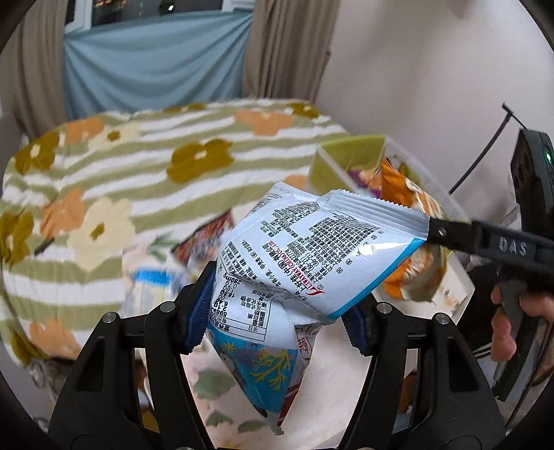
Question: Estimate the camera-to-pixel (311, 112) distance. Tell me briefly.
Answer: Close to 118.4 cm.

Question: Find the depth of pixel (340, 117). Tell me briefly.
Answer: Looks like 127.3 cm.

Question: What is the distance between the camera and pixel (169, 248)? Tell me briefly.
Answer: 33.4 cm.

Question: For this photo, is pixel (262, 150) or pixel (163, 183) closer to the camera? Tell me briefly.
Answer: Pixel (163, 183) is in front.

